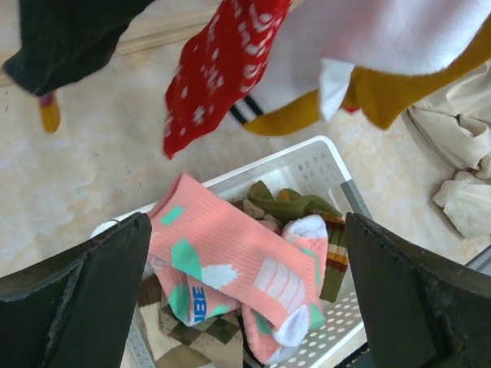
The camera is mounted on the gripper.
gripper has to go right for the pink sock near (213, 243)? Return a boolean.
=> false
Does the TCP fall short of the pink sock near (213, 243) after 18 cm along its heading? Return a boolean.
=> false
